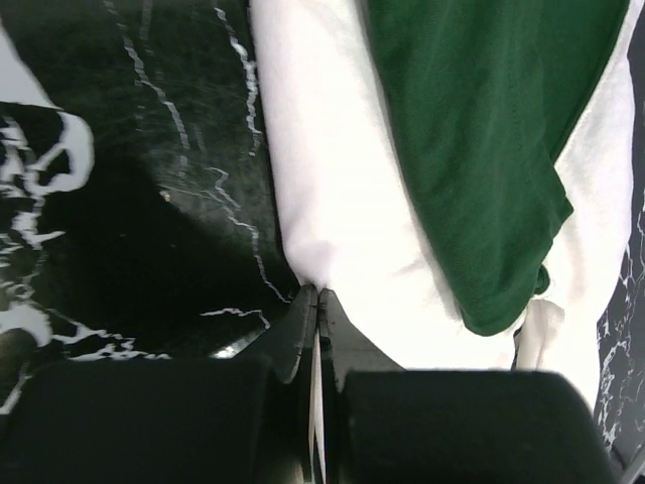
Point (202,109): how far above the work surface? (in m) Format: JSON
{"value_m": 0.000}
